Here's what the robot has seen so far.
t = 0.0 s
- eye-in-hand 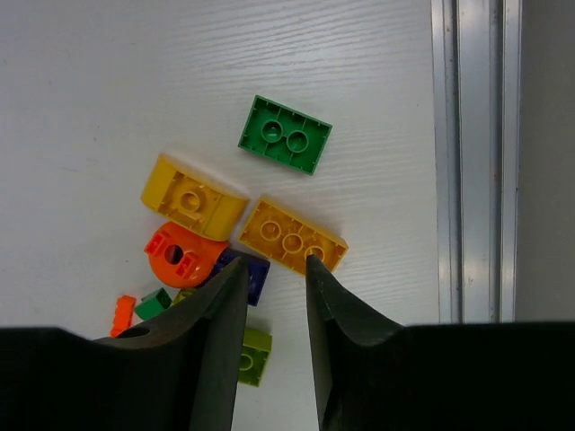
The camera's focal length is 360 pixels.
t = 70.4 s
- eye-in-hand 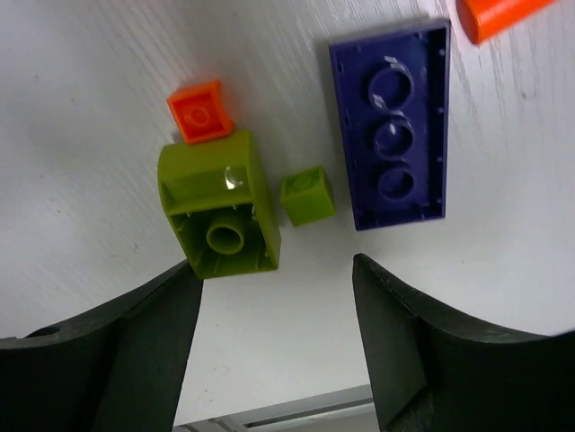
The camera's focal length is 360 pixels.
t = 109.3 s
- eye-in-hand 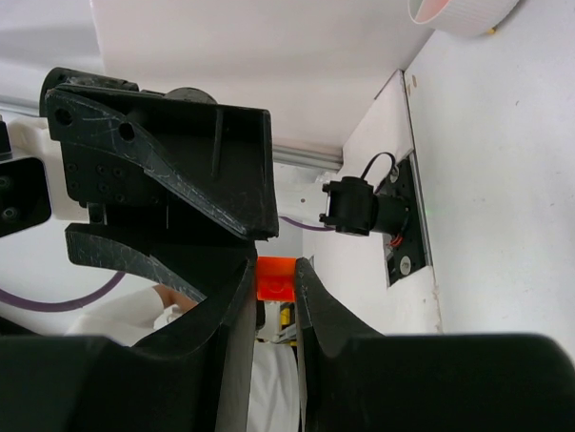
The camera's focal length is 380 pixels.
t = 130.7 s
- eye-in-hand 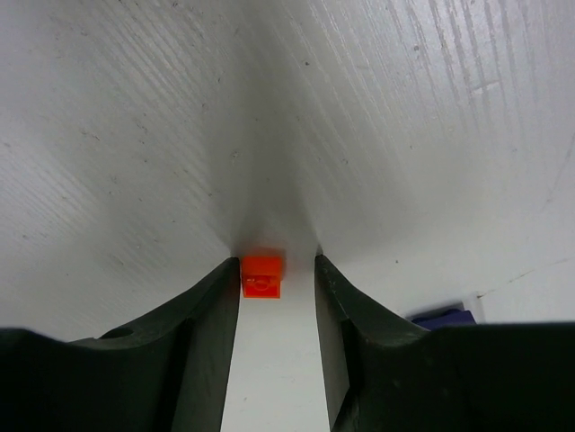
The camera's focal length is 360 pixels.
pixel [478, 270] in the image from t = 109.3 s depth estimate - 448 mm
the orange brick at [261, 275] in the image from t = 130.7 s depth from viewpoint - 144 mm
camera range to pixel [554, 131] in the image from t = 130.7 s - 112 mm
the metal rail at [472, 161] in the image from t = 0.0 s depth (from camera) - 247 mm
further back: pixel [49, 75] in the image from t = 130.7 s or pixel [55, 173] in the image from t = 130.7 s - pixel [55, 173] in the image from t = 130.7 s
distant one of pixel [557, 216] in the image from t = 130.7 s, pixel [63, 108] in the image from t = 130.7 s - pixel [557, 216] in the image from t = 130.7 s
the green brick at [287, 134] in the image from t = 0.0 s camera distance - 210 mm
